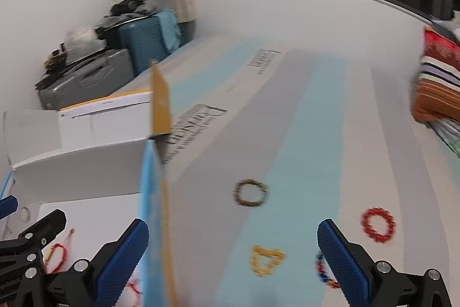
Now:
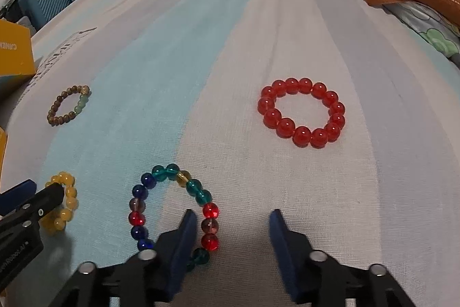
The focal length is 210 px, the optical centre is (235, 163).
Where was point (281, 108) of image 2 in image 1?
[370, 223]
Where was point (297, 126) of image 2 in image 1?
[375, 233]
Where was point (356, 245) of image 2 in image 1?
hidden
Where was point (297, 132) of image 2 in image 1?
[375, 236]
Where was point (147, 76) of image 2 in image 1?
[305, 191]
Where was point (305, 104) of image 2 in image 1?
[379, 222]
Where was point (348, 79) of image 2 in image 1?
[397, 205]
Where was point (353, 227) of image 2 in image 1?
hidden
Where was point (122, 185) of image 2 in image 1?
[310, 253]
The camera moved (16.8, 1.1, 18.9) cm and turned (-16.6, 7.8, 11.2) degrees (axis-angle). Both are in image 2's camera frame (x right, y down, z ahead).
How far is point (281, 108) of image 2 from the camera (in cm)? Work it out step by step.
Match in image 1: (370, 223)
Lens distortion: too large to triangulate
Depth by eye: about 16.7 cm
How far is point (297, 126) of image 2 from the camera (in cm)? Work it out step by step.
Match in image 1: (375, 233)
Lens distortion: too large to triangulate
Depth by eye: about 15.7 cm
